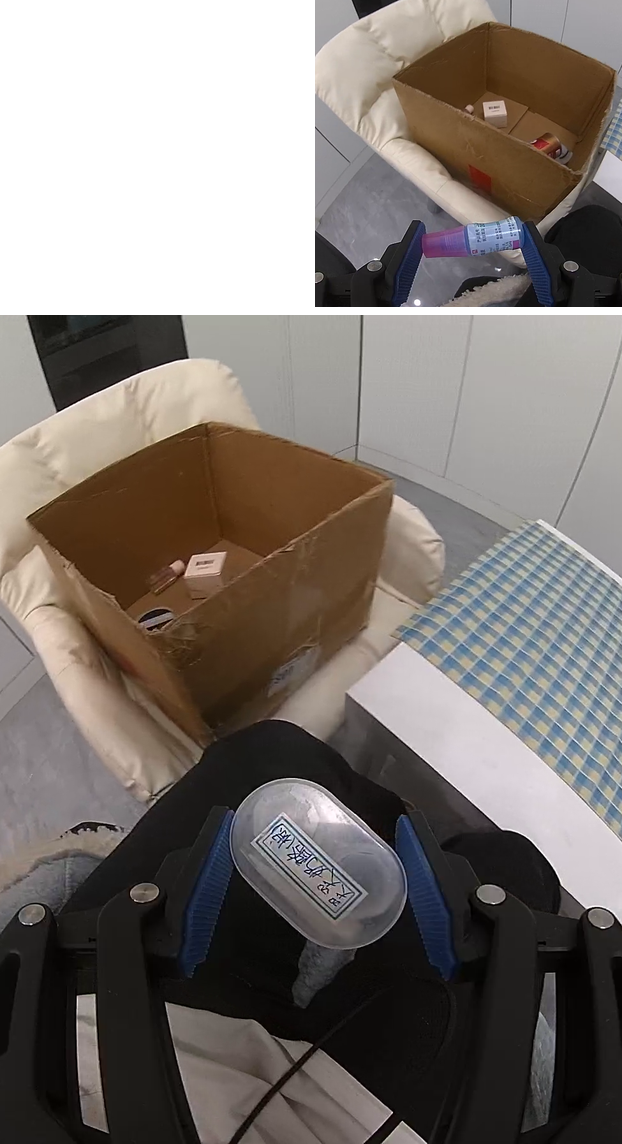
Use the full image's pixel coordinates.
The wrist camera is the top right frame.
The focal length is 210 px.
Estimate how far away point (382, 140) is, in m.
0.38
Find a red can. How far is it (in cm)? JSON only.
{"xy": [550, 144], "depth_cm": 36.4}
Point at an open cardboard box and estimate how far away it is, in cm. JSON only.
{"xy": [490, 160], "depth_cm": 30.4}
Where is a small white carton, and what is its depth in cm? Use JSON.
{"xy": [495, 112], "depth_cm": 46.0}
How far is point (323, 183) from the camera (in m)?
0.81
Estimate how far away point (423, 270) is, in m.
0.76
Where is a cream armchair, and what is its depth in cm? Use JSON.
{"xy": [378, 79], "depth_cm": 36.0}
